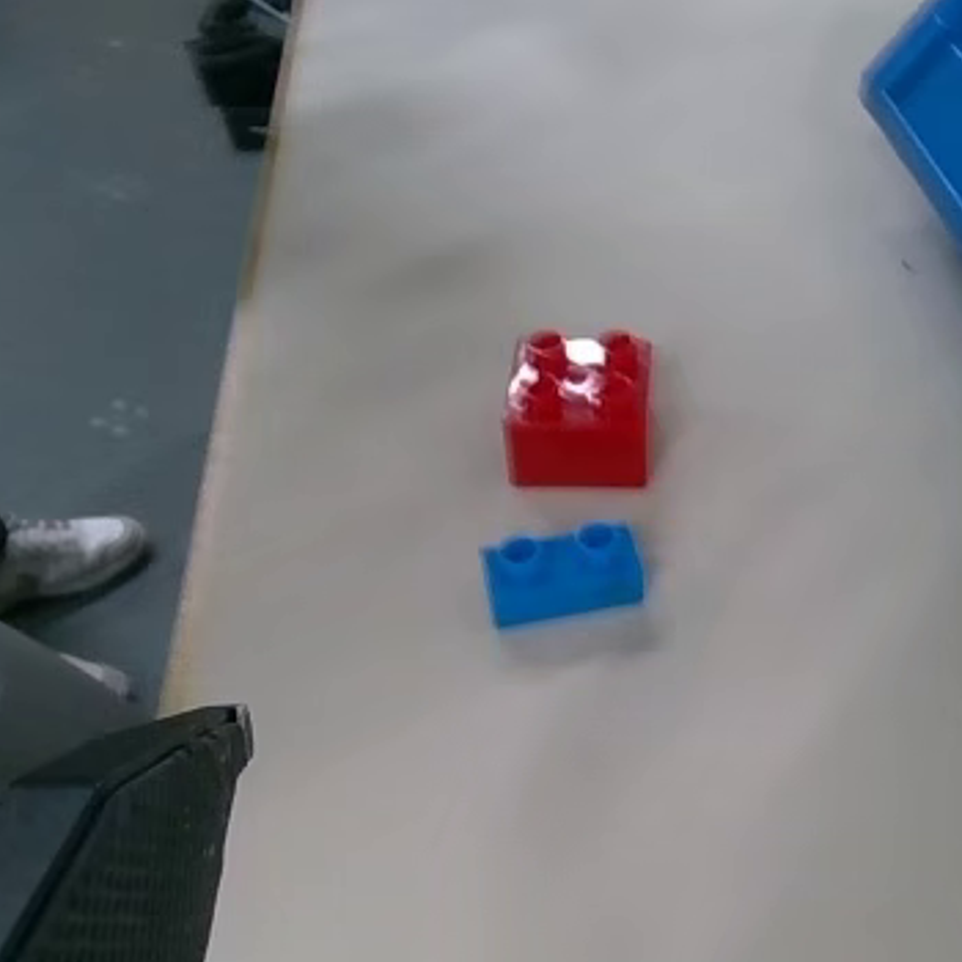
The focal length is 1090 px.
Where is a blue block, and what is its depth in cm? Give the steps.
Location: (564, 570)
Edge pixels: (486, 589), (640, 560)
Span in the image = sqrt((640 - 486)**2 + (589 - 560)**2) = 157 px
Real span ~ 3.2 cm
Distance from the camera = focal length * real span / span in the image = 1090 * 3.2 / 157 = 22.2 cm
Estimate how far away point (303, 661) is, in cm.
22.0
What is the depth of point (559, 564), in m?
0.221
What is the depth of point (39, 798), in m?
0.073
